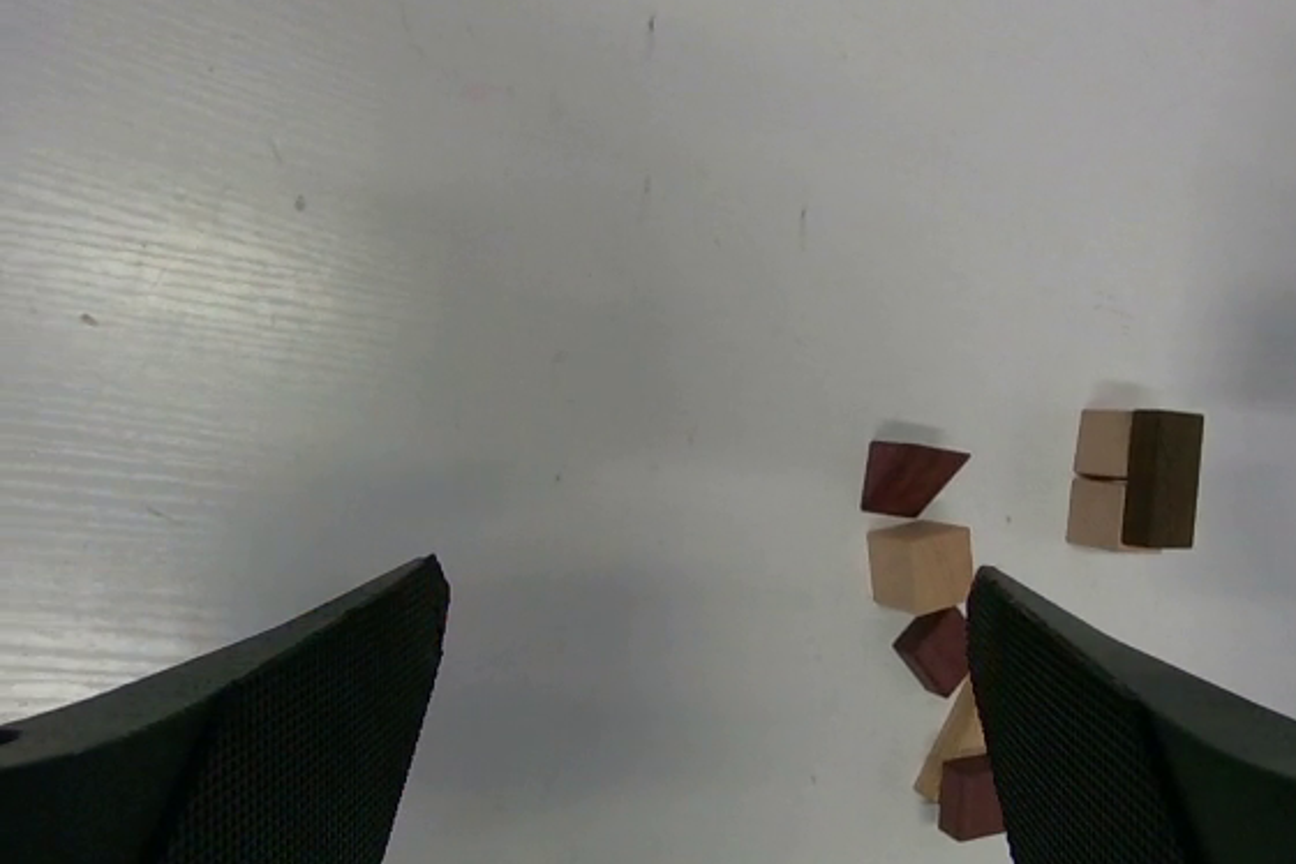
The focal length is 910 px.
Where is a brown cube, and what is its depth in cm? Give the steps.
Location: (966, 791)
Edges: (958, 758), (974, 840)
Size in the image = sqrt((974 - 958)^2 + (840 - 758)^2) = 84 px
True size: about 3.3 cm
Distance from the camera = focal length * true size / size in the image = 910 * 3.3 / 84 = 35.8 cm
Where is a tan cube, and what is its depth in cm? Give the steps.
Location: (920, 564)
Edges: (921, 523), (921, 613)
Size in the image = 613 - 523 = 90 px
True size: about 3.5 cm
Distance from the camera = focal length * true size / size in the image = 910 * 3.5 / 90 = 35.4 cm
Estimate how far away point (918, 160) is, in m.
0.368
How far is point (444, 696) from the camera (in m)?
0.297
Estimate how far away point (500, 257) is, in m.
0.295
